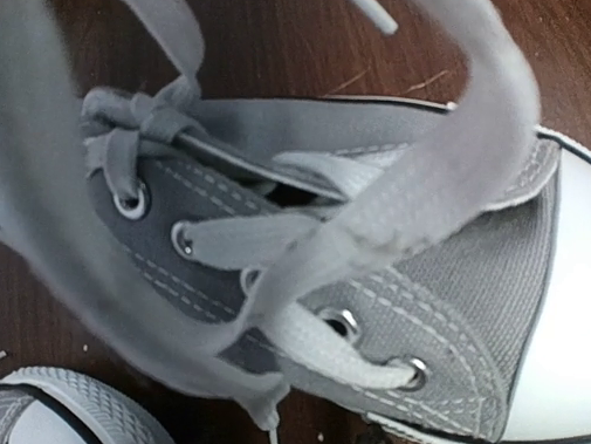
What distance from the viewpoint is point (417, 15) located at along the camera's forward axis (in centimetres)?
13.6

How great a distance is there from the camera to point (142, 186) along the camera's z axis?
0.076 metres

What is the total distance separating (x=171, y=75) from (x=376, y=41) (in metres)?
0.087

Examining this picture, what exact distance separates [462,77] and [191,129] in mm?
100

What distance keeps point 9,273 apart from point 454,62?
0.722 ft

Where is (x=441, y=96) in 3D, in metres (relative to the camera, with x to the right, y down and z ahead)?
(0.051, -0.044, 0.127)

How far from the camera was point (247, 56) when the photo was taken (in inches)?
5.91

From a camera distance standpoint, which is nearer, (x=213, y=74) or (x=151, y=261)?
(x=151, y=261)

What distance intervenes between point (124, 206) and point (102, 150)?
0.013 metres

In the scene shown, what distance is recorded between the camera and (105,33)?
0.588 ft

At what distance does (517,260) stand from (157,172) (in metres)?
0.074

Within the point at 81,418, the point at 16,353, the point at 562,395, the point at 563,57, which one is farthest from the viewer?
the point at 16,353

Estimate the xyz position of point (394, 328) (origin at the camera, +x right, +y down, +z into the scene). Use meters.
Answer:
(0.018, 0.019, 0.068)

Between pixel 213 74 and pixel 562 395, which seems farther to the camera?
pixel 213 74

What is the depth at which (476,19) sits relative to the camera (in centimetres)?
12.8

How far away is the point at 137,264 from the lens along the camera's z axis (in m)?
0.078

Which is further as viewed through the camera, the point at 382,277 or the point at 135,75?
the point at 135,75

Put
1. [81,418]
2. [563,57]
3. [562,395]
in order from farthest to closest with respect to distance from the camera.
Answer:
[563,57], [81,418], [562,395]

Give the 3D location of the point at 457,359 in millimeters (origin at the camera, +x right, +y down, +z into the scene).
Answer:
(30, 25, 66)

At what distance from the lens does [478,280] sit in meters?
0.068

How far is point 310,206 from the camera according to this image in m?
0.075

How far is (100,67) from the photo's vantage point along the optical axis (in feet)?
0.569
